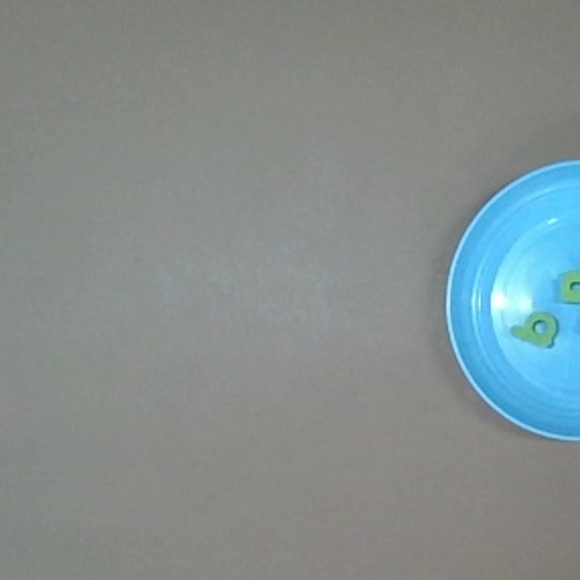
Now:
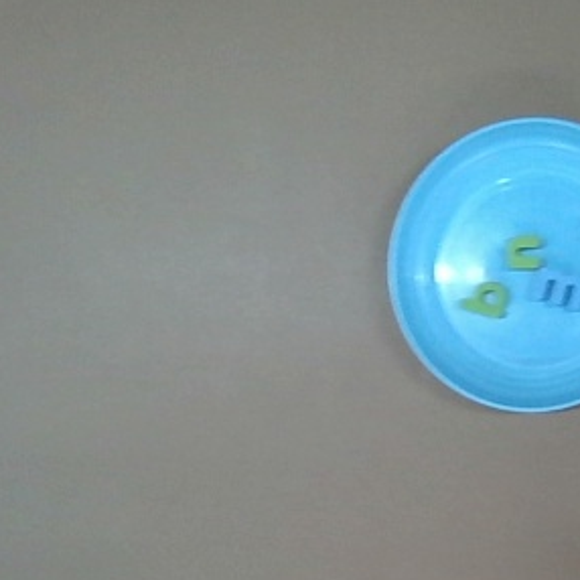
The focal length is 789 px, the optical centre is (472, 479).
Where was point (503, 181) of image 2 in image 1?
[563, 217]
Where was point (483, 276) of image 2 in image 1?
[535, 306]
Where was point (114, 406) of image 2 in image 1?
[169, 399]
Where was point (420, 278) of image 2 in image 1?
[476, 303]
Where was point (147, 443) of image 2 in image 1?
[196, 436]
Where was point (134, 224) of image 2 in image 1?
[207, 227]
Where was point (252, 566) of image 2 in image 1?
[285, 565]
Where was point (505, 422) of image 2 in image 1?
[544, 448]
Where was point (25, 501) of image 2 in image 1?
[74, 482]
